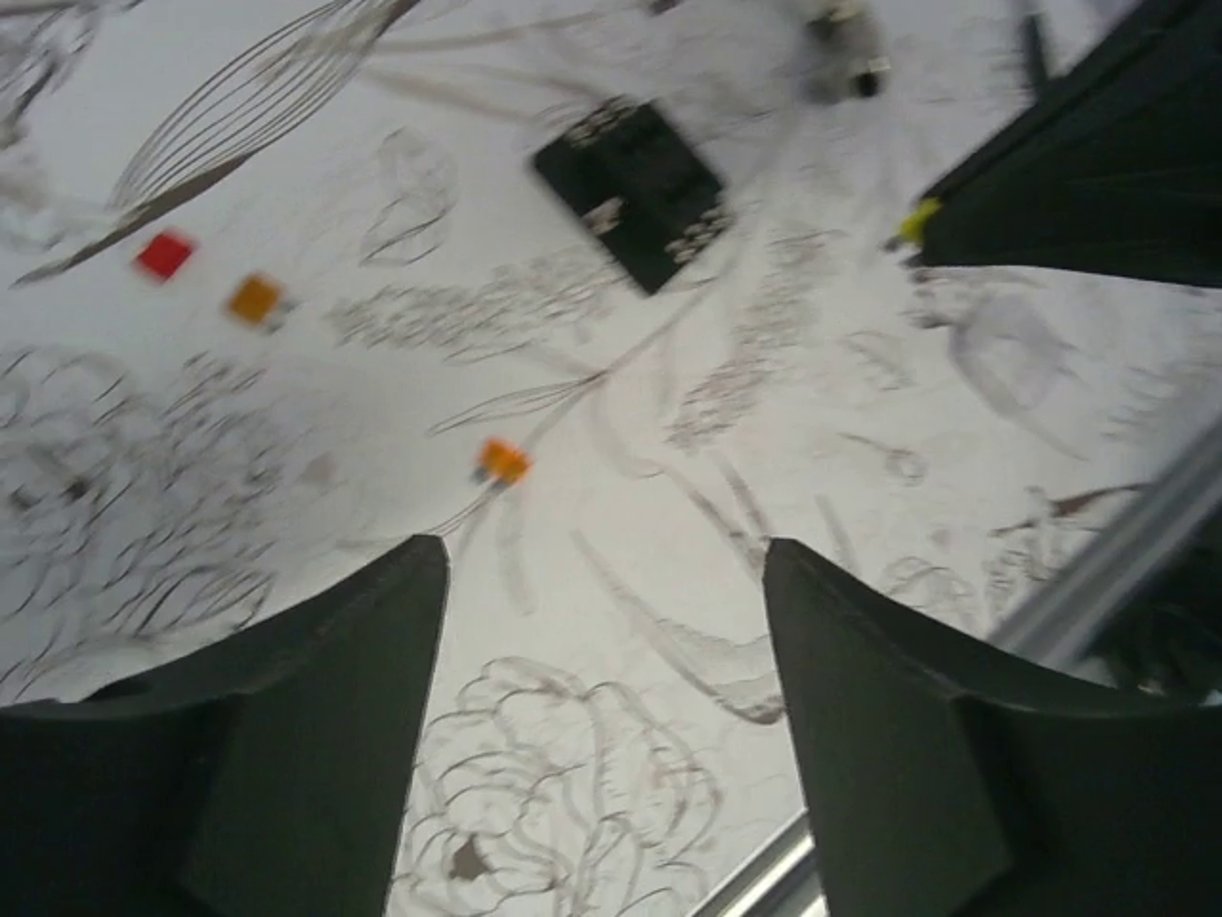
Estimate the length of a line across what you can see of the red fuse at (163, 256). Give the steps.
Actual span ≈ 1.9 cm
Edges: (148, 274), (182, 235)
Apparent span = sqrt((182 - 148)^2 + (274 - 235)^2) = 52 px
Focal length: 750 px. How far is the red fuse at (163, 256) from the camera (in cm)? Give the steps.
Depth = focal length * actual span / apparent span = 750 * 1.9 / 52 = 27.4 cm
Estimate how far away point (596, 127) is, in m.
0.362
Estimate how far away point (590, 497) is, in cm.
32.5
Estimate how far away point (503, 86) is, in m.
0.354
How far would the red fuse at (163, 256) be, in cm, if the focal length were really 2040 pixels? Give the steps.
Depth = focal length * actual span / apparent span = 2040 * 1.9 / 52 = 74.5 cm
